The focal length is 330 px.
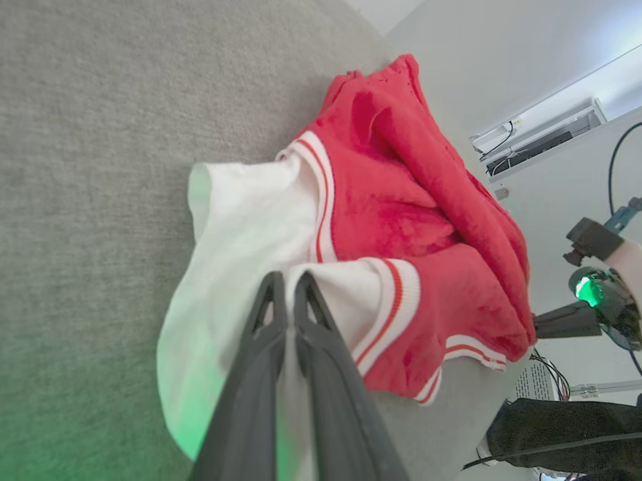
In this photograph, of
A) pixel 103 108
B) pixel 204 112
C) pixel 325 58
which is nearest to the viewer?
pixel 103 108

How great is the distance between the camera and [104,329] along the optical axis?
88 millimetres

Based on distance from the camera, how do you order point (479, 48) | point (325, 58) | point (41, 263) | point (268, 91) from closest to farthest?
point (41, 263), point (268, 91), point (325, 58), point (479, 48)

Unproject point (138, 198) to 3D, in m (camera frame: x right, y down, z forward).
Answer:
(-0.059, -0.014, 0.102)

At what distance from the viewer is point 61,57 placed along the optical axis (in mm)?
96

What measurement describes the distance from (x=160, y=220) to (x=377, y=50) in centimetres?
26.5

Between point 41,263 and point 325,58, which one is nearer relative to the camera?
point 41,263

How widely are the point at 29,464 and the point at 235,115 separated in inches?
5.22

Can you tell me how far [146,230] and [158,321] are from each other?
0.095 feet

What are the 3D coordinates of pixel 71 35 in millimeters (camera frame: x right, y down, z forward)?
(-84, -69, 100)

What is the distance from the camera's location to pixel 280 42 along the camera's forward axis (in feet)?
0.61

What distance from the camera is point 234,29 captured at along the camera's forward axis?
0.16 metres

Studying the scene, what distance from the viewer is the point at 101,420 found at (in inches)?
3.30

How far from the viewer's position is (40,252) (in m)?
0.08

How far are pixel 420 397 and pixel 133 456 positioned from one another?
0.14 meters

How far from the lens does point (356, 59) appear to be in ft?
0.82

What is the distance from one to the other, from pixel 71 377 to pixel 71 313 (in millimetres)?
16

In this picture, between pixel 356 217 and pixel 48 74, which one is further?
pixel 356 217

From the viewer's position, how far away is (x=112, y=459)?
0.275 ft

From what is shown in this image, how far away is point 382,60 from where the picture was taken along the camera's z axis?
0.29 meters

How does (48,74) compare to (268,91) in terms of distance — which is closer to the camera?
(48,74)

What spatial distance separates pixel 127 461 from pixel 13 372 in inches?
1.52

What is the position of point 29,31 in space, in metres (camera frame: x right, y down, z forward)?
(-0.091, -0.066, 0.091)
